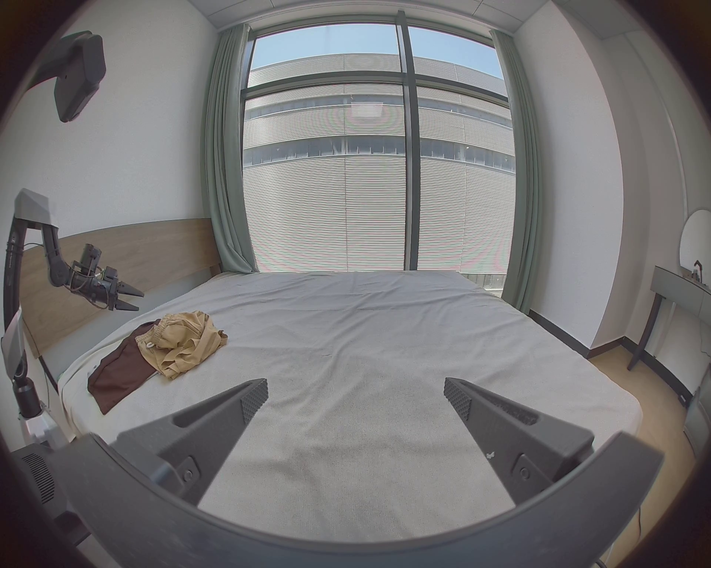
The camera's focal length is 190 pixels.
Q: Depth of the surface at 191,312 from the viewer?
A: About 29.5 inches.
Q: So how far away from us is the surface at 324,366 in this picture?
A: The depth is 19.1 inches.
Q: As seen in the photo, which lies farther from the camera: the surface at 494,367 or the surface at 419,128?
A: The surface at 419,128 is deeper.
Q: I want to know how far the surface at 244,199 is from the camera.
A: It's roughly 50.7 inches from the lens.
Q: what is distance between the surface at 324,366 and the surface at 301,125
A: Estimated: 68.0 inches.
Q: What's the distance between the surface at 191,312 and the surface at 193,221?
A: Straight line: 32.2 inches.
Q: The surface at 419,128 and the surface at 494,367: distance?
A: Looks like 64.8 inches.
